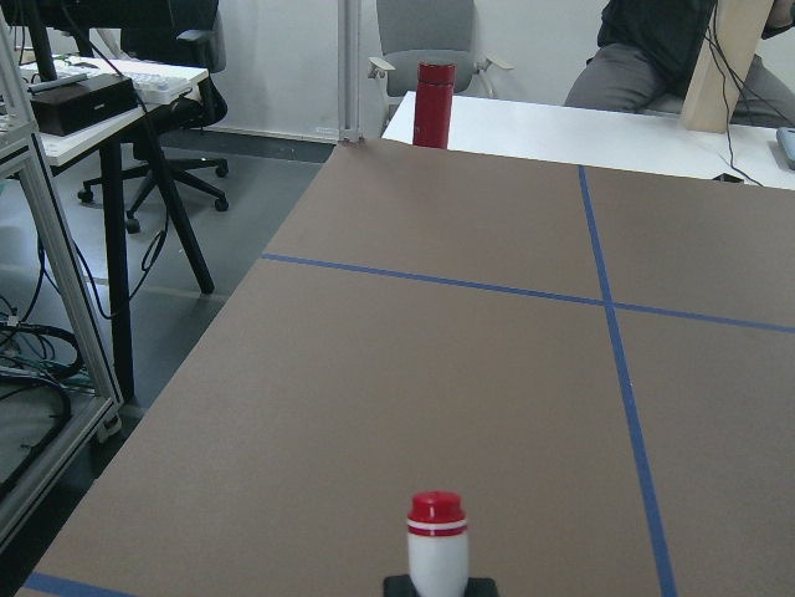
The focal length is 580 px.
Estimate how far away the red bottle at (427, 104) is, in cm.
99.4
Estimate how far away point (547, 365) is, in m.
0.55
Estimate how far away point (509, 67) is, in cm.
237.5
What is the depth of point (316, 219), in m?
0.75
